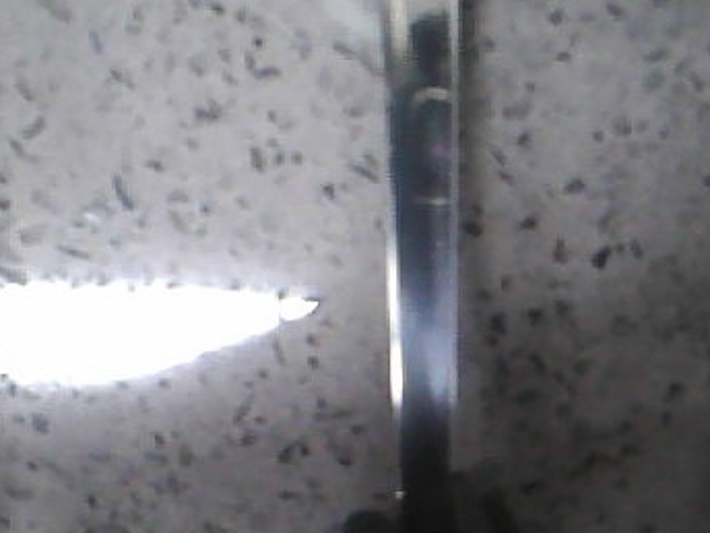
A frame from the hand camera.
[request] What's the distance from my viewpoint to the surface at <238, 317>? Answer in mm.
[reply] Around 120 mm.
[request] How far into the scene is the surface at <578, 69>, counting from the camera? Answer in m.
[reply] It's 0.112 m away.
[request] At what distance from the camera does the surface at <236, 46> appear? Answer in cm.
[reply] About 11.5 cm.
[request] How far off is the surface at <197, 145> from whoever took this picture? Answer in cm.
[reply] Its depth is about 11.7 cm.
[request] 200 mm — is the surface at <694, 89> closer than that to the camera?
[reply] Yes.
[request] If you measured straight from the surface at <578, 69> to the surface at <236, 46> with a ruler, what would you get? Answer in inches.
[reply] 1.5 in
